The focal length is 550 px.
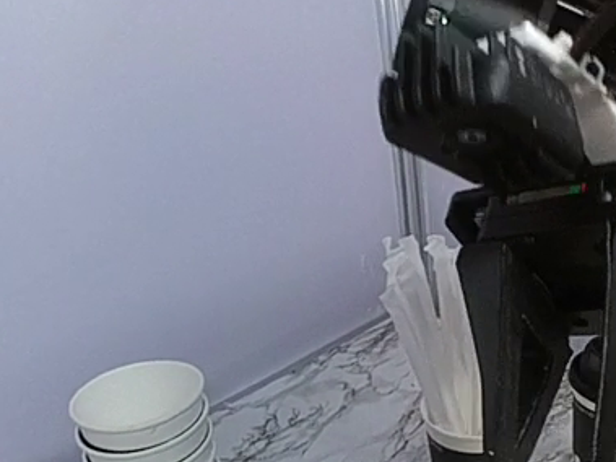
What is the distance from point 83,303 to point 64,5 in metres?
0.32

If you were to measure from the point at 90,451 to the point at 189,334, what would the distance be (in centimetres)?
35.9

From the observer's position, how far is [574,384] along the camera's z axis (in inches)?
15.72

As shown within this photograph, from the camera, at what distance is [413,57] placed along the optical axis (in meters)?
0.13

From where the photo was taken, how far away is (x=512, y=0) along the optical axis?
8.35 inches

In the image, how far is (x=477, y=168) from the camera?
0.460 feet

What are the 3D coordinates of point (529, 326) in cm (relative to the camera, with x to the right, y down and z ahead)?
(7.8, 3.2, 18.2)

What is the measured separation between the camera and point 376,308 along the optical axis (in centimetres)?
86.5

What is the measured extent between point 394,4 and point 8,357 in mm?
714

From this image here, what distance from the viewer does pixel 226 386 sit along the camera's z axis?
0.69 meters

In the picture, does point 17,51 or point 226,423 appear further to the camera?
point 226,423

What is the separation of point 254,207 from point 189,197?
3.71 inches

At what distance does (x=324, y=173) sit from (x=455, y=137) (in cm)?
64.7

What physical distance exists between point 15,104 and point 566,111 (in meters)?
0.52

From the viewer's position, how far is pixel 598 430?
0.14 meters

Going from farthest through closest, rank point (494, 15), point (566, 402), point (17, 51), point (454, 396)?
1. point (566, 402)
2. point (17, 51)
3. point (454, 396)
4. point (494, 15)

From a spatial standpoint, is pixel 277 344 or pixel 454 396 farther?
pixel 277 344

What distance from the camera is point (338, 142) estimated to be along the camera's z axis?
0.78 meters

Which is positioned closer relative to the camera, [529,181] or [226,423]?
[529,181]

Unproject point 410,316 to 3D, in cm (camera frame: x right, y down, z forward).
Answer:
(7.3, 6.0, 38.3)

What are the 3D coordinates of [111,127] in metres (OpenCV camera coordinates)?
(-0.211, -0.115, 0.564)

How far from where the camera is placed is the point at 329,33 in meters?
0.75

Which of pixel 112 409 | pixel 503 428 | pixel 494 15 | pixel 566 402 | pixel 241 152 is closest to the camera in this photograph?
pixel 503 428
